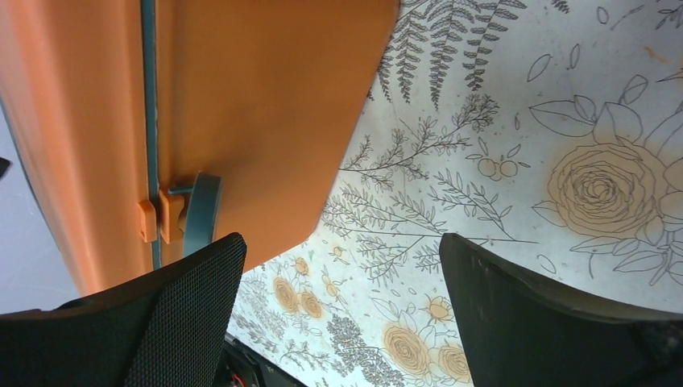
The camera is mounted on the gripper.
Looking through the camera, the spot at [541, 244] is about 17 centimetres away.
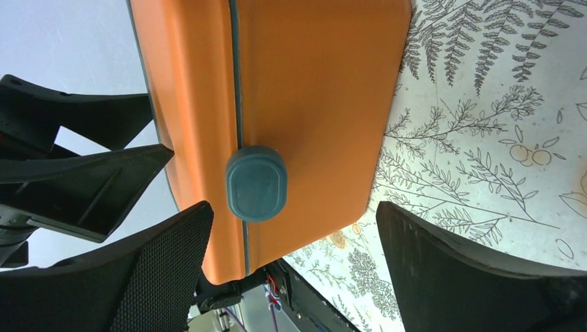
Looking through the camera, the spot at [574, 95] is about 14 centimetres away.
